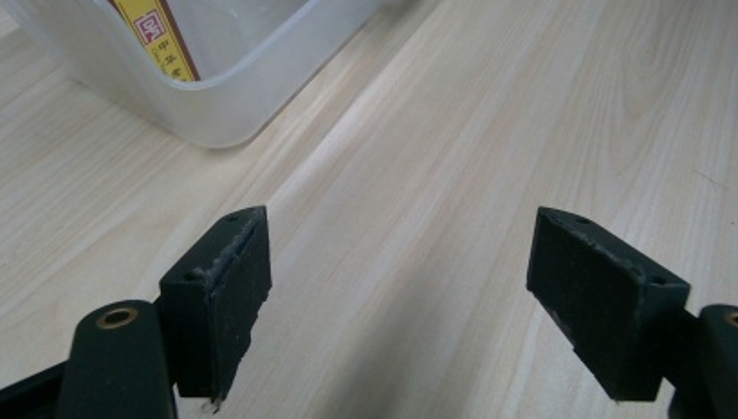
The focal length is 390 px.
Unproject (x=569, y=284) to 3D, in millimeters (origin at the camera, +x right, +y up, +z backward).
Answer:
(43, -16, -84)

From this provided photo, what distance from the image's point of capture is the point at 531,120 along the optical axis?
0.697 ft

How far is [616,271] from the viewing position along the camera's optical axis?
0.233ft

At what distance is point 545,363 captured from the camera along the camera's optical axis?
14.9cm

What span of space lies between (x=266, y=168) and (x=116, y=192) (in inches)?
2.76

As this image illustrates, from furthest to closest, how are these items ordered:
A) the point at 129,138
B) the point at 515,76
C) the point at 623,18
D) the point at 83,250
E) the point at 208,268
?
the point at 623,18
the point at 515,76
the point at 129,138
the point at 83,250
the point at 208,268

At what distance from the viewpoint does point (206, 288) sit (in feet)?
0.214

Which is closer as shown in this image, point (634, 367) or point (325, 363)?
point (634, 367)

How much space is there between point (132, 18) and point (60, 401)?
148 mm

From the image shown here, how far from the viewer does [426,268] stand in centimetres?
16.7

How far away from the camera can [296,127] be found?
0.204 m

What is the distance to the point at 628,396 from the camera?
0.233ft

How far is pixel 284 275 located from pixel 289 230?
21 mm

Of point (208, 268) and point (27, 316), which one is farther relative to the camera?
point (27, 316)

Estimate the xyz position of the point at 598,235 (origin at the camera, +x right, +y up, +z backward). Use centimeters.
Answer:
(4.7, -0.5, -8.1)

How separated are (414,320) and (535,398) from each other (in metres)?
0.051

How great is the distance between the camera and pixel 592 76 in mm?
232

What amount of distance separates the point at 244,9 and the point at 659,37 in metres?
0.270

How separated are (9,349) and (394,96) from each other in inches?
7.95

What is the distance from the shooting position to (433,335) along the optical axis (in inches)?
6.04

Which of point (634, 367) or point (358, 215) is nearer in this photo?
point (634, 367)

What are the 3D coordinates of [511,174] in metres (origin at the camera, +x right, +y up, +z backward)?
(0.070, 0.017, -0.193)

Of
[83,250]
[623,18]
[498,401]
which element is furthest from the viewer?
[623,18]
